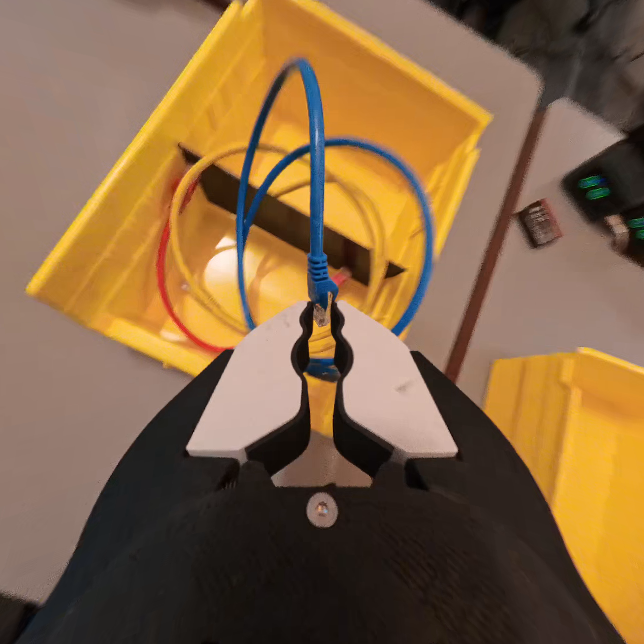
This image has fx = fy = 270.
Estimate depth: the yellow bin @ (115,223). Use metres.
about 0.180m
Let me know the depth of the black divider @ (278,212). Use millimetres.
about 229mm
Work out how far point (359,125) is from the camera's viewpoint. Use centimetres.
about 27.3cm
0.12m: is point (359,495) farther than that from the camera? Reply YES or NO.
NO
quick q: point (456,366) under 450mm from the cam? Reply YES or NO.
YES
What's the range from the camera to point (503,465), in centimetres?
about 6.1cm
